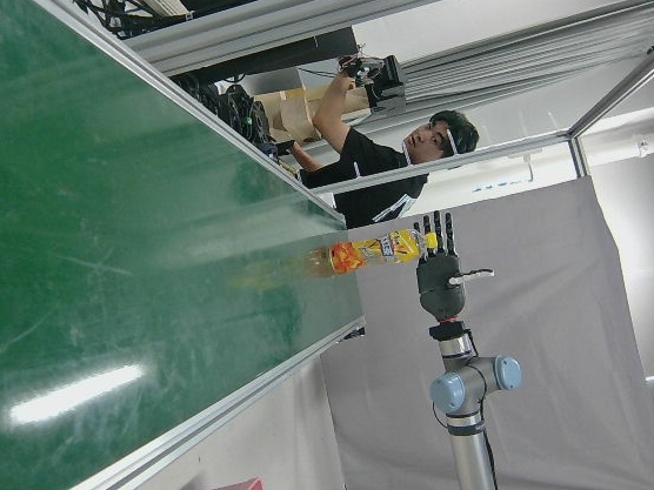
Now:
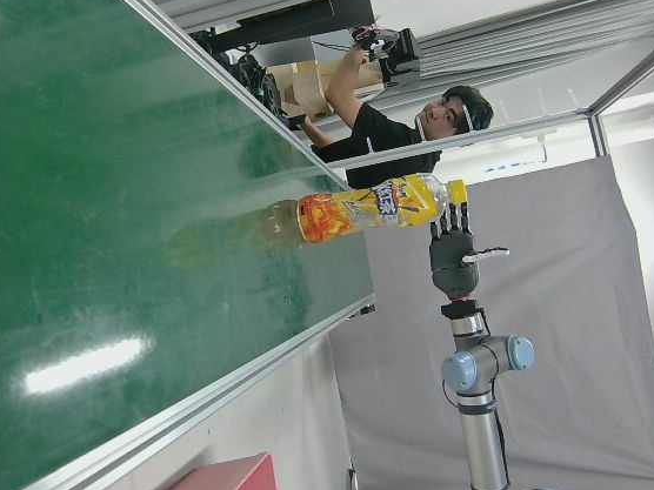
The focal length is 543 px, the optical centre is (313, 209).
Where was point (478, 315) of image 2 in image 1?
[465, 336]
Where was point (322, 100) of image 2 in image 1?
[310, 126]
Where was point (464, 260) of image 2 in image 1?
[450, 282]
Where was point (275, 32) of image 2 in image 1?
[262, 64]
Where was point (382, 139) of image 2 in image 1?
[370, 163]
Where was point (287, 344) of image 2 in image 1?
[278, 369]
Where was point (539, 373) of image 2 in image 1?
[528, 392]
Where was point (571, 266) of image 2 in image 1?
[556, 285]
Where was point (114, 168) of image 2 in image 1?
[105, 215]
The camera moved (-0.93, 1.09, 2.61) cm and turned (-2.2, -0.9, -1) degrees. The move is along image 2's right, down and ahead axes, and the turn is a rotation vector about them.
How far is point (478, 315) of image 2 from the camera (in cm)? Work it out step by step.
Same point in image 1: (465, 336)
Lens distortion: small
With the camera's turn undone = (465, 336) rotated by (2.2, 0.9, 1) degrees = (471, 317)
Disparity in x = 471 − 478 = -7 px, too small to triangulate
Depth ≈ 127.4 cm
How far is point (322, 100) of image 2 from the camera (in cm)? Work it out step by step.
Same point in image 1: (310, 126)
Lens distortion: small
With the camera's turn undone = (310, 126) rotated by (2.2, 0.9, 1) degrees = (320, 105)
Disparity in y = 105 − 100 = 5 px, too small to triangulate
Depth ≈ 195.6 cm
